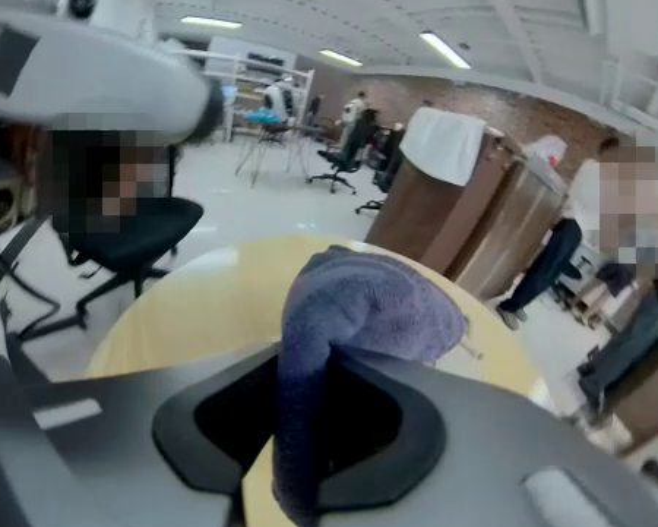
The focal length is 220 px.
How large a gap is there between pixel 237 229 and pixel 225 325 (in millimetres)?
1576

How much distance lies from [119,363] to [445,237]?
955 millimetres

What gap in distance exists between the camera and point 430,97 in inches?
145.67

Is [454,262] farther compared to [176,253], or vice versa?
[176,253]

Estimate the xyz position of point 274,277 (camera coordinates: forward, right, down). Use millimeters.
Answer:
(305, -77, 20)

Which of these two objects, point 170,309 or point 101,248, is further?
point 101,248

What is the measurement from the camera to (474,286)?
1.144m

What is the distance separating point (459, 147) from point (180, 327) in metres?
0.850

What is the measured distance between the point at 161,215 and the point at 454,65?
5.409 m

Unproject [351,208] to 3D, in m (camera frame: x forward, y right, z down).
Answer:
(2.524, 0.273, -0.640)

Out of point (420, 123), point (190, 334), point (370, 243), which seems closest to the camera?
point (190, 334)

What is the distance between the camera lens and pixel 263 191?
2284mm

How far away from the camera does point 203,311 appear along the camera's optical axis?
229 millimetres

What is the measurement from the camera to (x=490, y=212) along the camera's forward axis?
2.687 ft

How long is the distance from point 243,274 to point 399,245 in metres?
0.802

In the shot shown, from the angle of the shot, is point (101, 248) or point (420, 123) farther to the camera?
point (420, 123)

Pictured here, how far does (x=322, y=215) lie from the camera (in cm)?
219.7

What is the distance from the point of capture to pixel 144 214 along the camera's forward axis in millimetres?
707

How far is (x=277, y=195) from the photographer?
2.286 m

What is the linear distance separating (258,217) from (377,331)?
75.26 inches

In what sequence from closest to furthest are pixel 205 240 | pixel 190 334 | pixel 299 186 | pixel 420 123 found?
1. pixel 190 334
2. pixel 420 123
3. pixel 205 240
4. pixel 299 186

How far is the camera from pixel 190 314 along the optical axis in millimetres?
220

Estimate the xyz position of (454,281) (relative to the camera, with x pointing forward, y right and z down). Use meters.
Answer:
(1.023, 0.612, 0.099)
